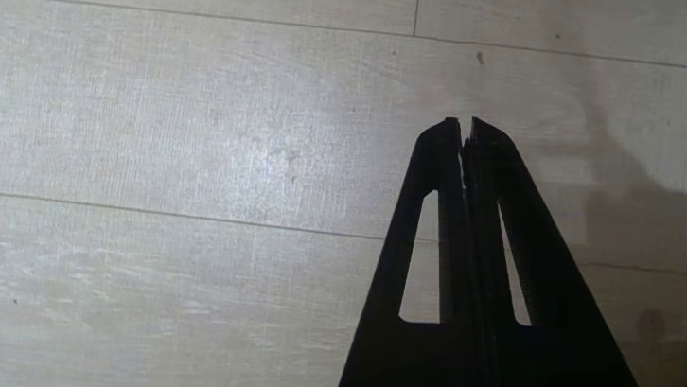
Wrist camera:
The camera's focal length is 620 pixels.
1. What distance separates the floor seen at <85, 103> from the camera? A rough figure will do. Tell me briefly.
Its depth is about 626mm.
2. What is the depth value of point <379, 28>? A rough figure will do. Tell me briefly.
587mm.
3. Calculate the distance from the floor seen at <85, 103> to point <422, 90>. A rough figure will do. Tell me briefly.
Close to 329mm.
4. Depth estimate for point <286, 137>, please. A rough figure will do. Tell me briefly.
599mm.
5. Is it more than 270mm from the camera to point <188, 152>?
Yep.
6. Distance of point <292, 259> from the lens? A rough figure will do. Tell me briefly.
599mm from the camera.
